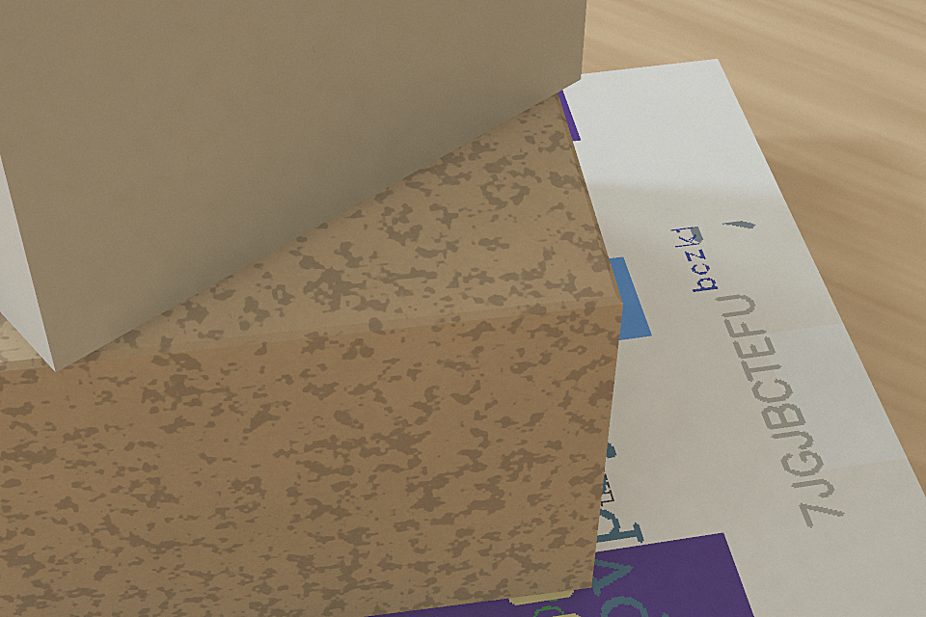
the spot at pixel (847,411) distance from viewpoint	11.0 inches
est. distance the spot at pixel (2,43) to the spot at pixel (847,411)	6.5 inches
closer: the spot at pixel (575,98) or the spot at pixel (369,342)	the spot at pixel (369,342)
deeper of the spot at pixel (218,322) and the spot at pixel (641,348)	the spot at pixel (641,348)
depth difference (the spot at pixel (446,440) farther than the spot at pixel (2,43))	2.3 inches
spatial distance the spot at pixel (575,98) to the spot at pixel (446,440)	5.2 inches
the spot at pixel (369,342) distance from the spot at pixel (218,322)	0.7 inches
